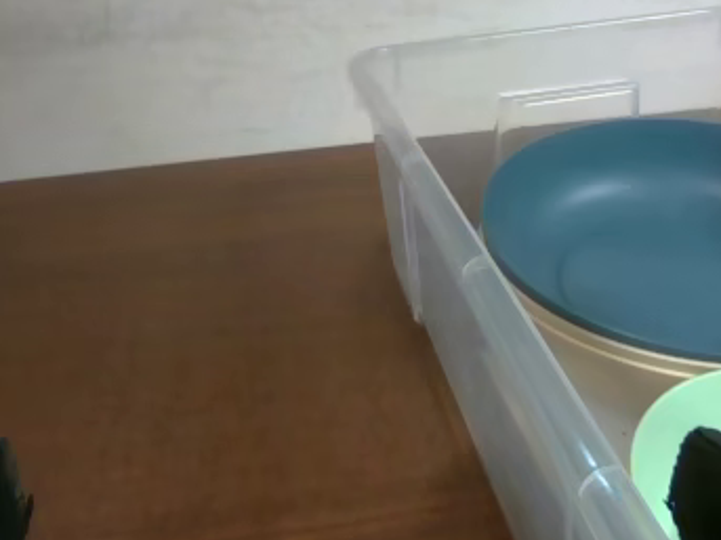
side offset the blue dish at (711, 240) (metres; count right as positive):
0.20
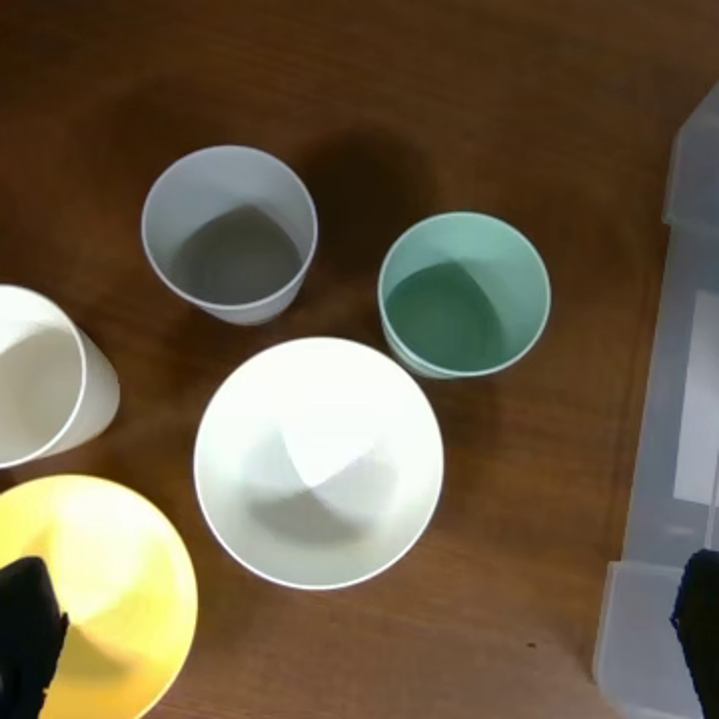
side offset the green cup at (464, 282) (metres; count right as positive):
0.05
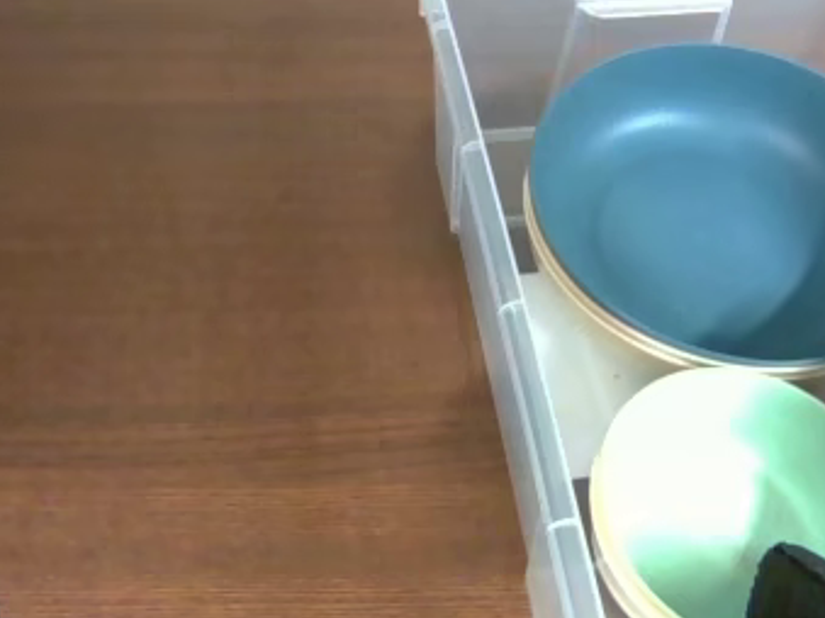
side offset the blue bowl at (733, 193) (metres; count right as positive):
0.20
